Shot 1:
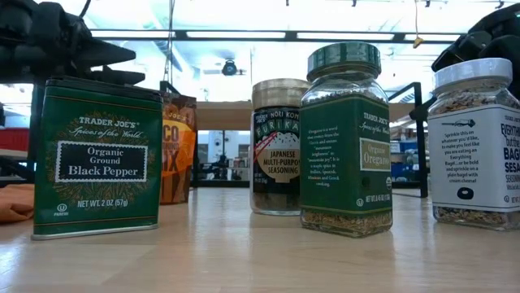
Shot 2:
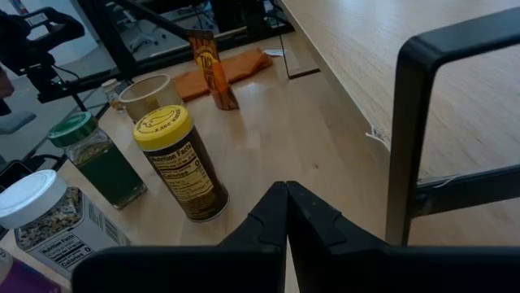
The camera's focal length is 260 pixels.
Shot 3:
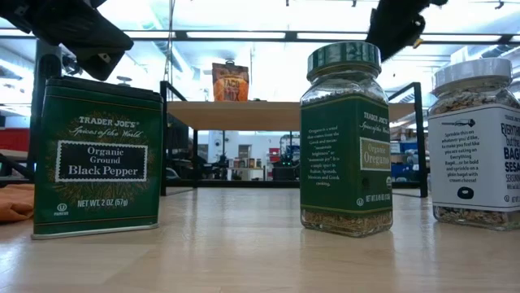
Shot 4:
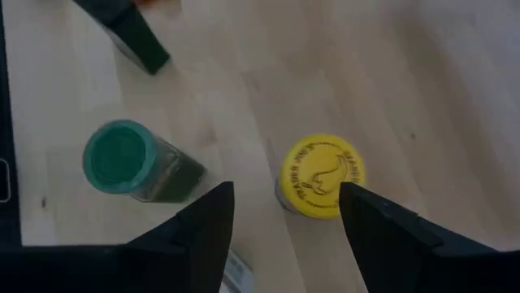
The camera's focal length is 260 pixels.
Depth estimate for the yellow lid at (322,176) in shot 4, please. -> I'd estimate 14.4 cm.
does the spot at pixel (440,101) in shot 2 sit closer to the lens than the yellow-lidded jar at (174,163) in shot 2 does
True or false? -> True.
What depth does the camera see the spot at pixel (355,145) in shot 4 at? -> The spot at pixel (355,145) in shot 4 sits about 26.0 cm away.
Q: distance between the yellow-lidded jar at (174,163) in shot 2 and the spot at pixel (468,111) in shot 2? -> Just about 19.6 cm.
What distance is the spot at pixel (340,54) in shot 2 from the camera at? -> 13.6 cm, roughly.
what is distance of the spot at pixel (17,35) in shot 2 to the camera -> The spot at pixel (17,35) in shot 2 sits about 64.3 cm away.
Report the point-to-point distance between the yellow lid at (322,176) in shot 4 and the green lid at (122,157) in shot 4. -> Best guess: 11.4 cm.
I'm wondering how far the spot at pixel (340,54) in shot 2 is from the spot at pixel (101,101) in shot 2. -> The distance is about 65.7 cm.
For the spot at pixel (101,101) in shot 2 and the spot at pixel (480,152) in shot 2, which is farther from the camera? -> The spot at pixel (101,101) in shot 2 is further.
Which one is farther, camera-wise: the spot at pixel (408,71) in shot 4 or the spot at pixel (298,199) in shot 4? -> The farther one is the spot at pixel (408,71) in shot 4.
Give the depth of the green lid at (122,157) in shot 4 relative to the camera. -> 15.1 cm.
